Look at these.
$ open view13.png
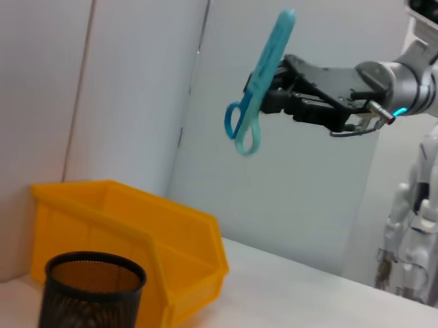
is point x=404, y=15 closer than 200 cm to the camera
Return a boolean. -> true
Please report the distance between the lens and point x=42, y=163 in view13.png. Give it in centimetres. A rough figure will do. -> around 51 cm
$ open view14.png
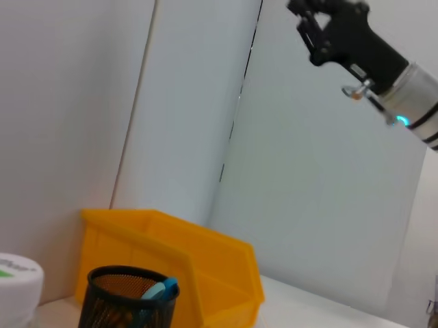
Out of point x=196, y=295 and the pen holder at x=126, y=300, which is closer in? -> the pen holder at x=126, y=300
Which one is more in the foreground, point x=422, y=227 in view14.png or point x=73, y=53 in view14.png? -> point x=73, y=53 in view14.png
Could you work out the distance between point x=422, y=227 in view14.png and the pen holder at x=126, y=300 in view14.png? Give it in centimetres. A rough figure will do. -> around 244 cm
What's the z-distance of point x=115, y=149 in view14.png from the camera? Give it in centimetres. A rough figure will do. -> around 57 cm
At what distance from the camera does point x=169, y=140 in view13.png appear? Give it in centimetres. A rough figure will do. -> around 86 cm
